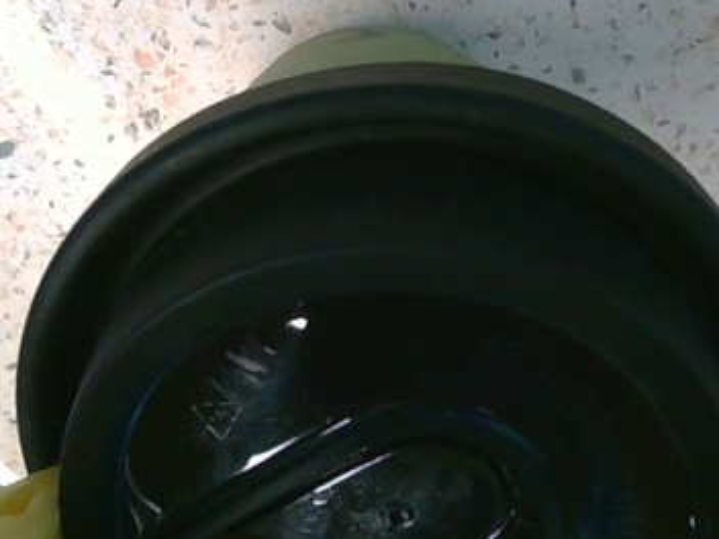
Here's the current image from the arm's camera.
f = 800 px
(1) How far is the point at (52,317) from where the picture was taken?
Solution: 8.6 cm
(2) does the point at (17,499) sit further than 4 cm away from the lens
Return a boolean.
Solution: True
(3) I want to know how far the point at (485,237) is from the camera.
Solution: 6.7 cm
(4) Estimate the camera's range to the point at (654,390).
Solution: 7.0 cm
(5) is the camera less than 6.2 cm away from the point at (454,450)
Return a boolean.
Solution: False
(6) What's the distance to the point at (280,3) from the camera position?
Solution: 17.7 cm
